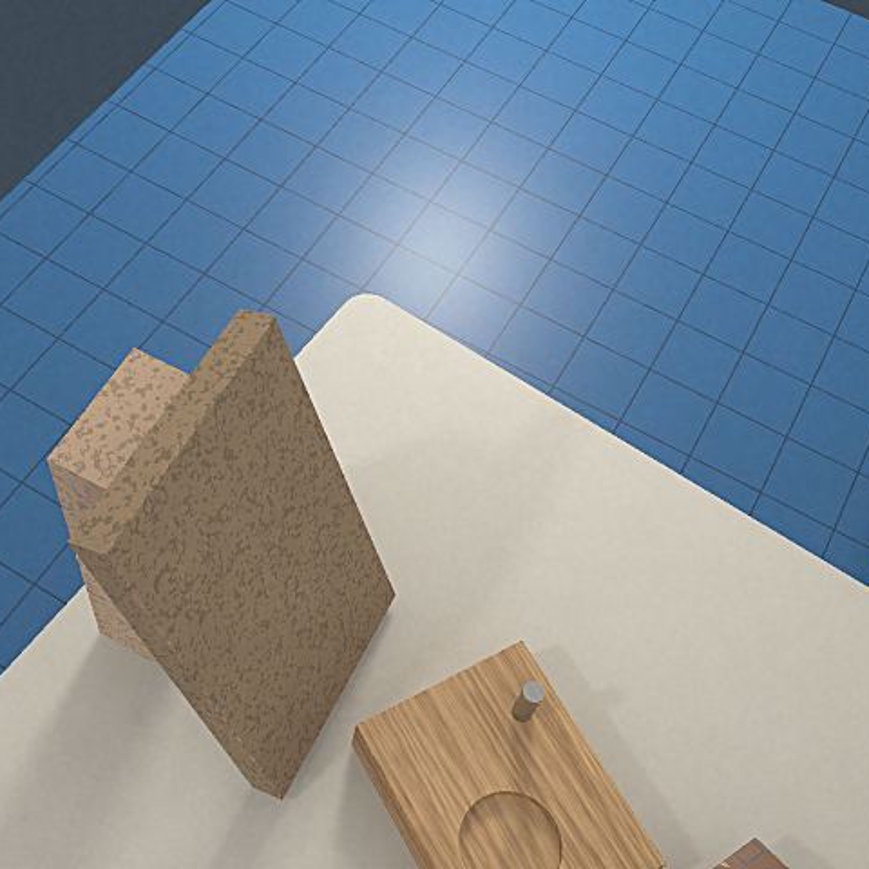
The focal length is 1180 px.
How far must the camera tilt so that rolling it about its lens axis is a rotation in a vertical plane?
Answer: 58 degrees.
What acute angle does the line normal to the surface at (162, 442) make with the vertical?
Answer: 22 degrees.
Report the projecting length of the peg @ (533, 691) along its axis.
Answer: 3 centimetres.
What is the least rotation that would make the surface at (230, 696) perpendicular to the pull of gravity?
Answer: 68 degrees.
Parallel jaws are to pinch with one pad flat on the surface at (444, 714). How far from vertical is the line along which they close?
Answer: 0 degrees.
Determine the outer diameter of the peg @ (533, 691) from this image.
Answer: 1 centimetre.
